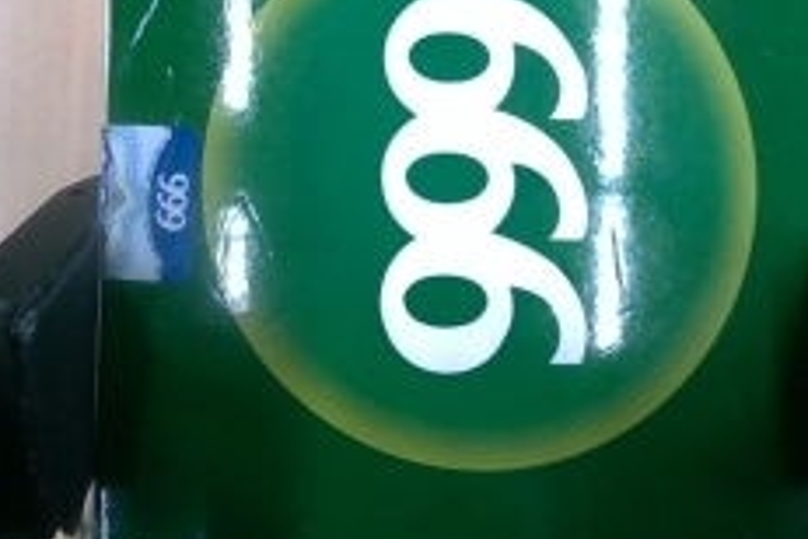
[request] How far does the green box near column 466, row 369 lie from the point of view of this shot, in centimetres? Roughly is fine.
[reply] 8 cm
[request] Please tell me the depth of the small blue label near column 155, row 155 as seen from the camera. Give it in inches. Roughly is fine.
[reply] 3 in
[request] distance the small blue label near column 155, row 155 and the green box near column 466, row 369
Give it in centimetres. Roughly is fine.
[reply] 4 cm
